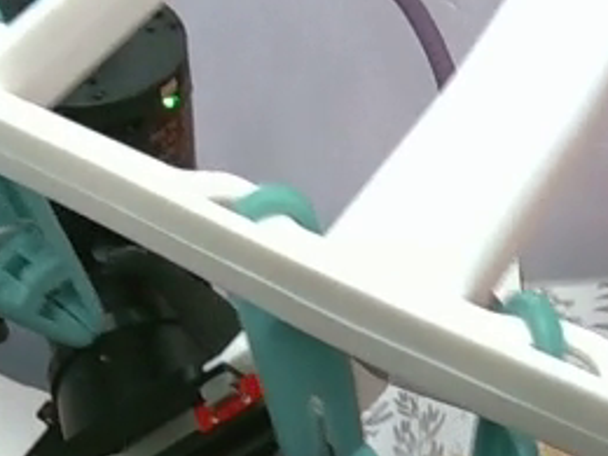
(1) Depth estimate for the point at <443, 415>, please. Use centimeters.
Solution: 63.0
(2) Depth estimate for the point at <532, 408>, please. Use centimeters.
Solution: 11.7
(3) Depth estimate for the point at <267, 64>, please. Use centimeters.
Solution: 69.3
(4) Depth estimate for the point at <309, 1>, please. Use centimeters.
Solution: 65.9
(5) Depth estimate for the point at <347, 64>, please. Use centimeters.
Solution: 68.3
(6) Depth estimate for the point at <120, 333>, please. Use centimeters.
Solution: 27.1
